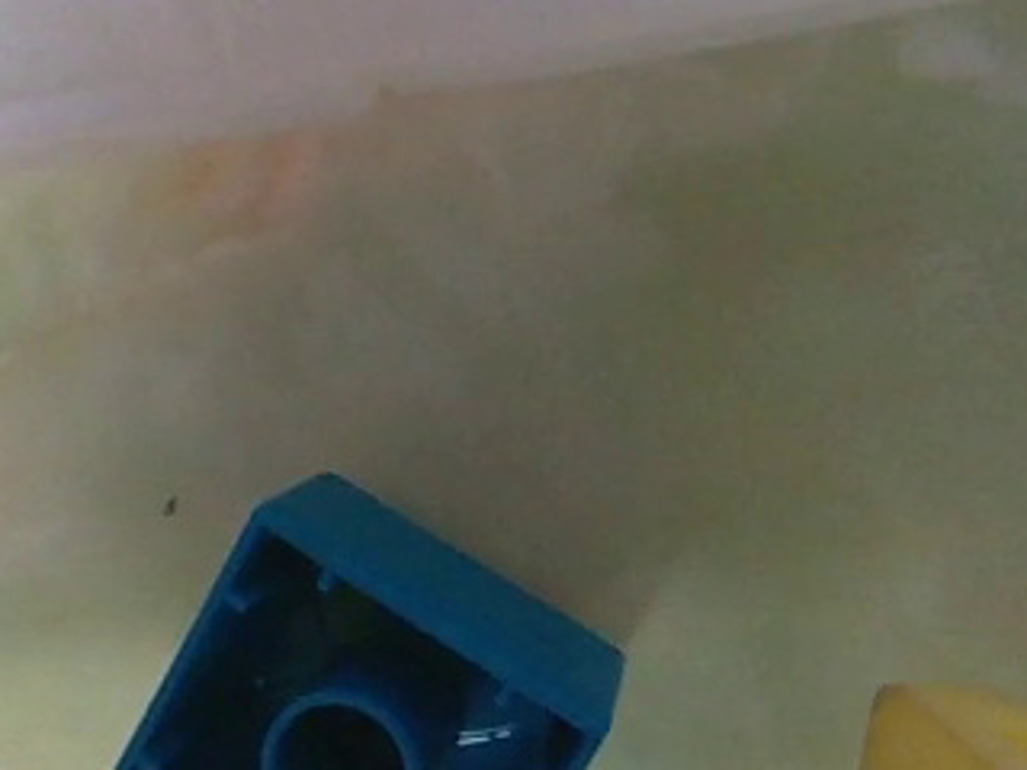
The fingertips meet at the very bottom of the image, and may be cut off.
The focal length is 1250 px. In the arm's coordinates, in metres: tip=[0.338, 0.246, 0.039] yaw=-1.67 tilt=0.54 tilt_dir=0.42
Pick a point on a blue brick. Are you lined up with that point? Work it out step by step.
Blue brick: pixel (373, 720)
Going straight down, the gripper lands at: (432, 734)
Error right in the picture ≈ -0.007 m
Error up in the picture ≈ -0.002 m
Picture right, in the arm's axes = (cos(yaw), sin(yaw)) = (cos(-1.67), sin(-1.67)) = (-0.099, -0.995)
Picture up, in the arm's axes = (-sin(yaw), cos(yaw)) = (0.995, -0.099)
Move = error right × picture right + error up × picture up = -0.007 × (-0.099, -0.995) + (-0.002) × (0.995, -0.099) = (-0.001, 0.007) m
New position = tip + move = (0.338, 0.246) + (-0.001, 0.007) = (0.337, 0.253) m
Length of the move = √((-0.001)² + 0.007²) = 0.007 m
Lined up (within 0.02 m)? 0.007 < 0.02, so yes
